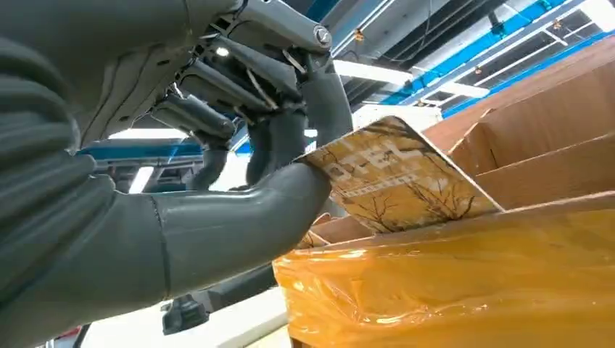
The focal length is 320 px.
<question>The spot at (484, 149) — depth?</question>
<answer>202mm</answer>
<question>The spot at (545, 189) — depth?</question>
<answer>106mm</answer>
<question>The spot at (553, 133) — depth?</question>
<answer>177mm</answer>
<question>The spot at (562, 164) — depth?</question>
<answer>100mm</answer>
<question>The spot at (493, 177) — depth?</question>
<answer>116mm</answer>
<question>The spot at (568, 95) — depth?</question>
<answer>170mm</answer>
